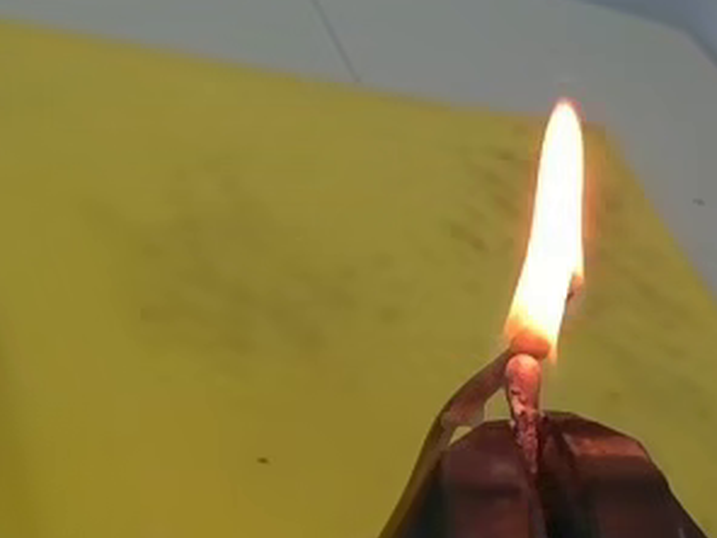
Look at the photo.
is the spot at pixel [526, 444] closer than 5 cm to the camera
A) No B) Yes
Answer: A
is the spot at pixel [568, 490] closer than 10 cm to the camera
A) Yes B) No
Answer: A
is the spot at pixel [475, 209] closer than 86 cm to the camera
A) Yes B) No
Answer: A
